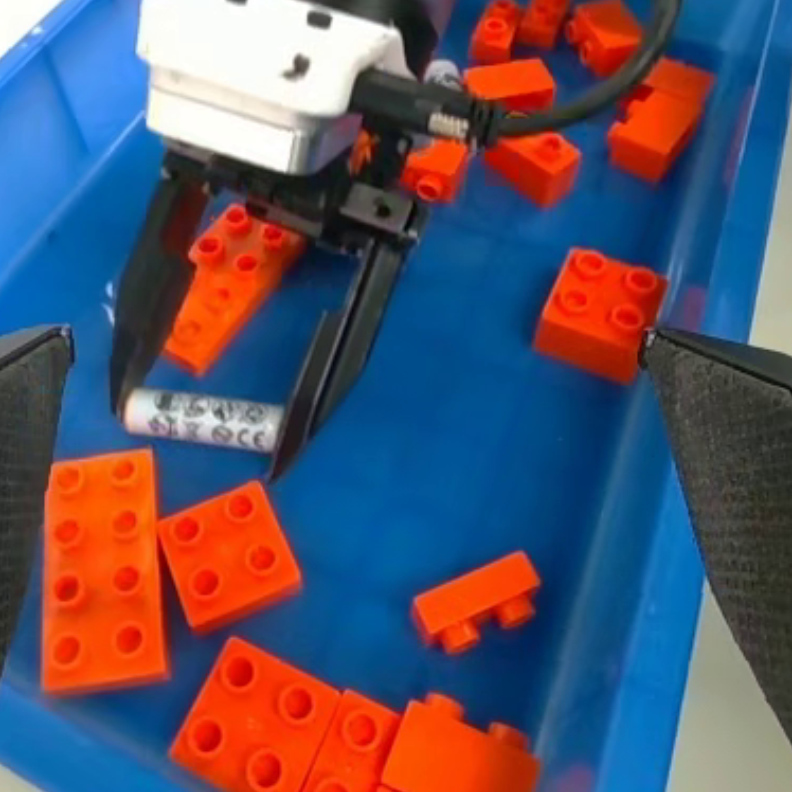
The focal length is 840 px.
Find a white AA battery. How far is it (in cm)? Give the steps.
Location: (185, 416)
Opposite edges: (123, 407), (278, 429)
Apparent size = sqrt((278 - 123)**2 + (429 - 407)**2) = 157 px
Real size ~ 4.5 cm
Distance from the camera = focal length * real size / apparent size = 840 * 4.5 / 157 = 24.1 cm
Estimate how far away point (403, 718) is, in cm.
17.6
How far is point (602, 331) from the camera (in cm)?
23.2
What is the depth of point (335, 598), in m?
0.208
